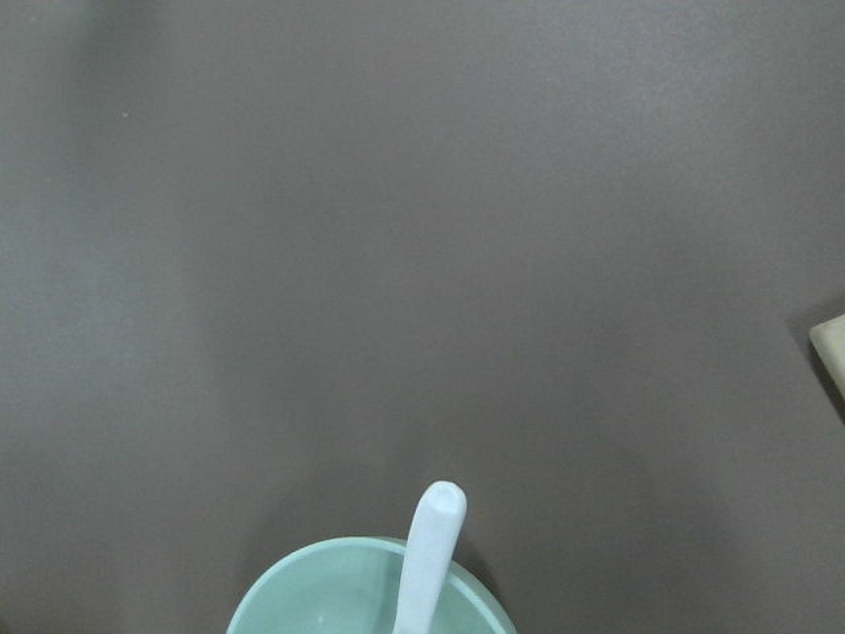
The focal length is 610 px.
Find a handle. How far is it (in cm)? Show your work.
Location: (441, 509)
Edges: (406, 552), (448, 565)
Size in the image = √((448 − 406)² + (565 − 552)²) = 44 px
Actual size ≈ 1.5 cm
Depth = focal length × actual size ÷ size in the image = 610 × 1.5 ÷ 44 = 20.8 cm
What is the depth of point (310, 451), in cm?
31.0
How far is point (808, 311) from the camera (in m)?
0.240
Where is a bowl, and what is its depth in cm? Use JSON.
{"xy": [336, 587], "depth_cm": 26.1}
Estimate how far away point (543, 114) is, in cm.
28.7
